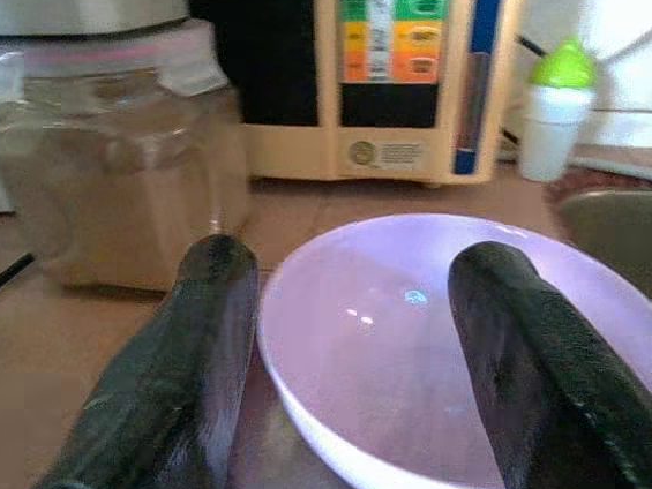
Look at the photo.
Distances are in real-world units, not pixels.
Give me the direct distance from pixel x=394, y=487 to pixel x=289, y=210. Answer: Approx. 26.6 centimetres
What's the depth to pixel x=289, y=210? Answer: Approx. 37.0 centimetres
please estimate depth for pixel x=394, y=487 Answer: Approx. 12.6 centimetres
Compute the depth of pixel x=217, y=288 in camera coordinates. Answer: Approx. 8.0 centimetres
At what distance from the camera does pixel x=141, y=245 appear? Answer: Approx. 25.7 centimetres
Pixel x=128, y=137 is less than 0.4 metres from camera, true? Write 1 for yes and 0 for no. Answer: 1
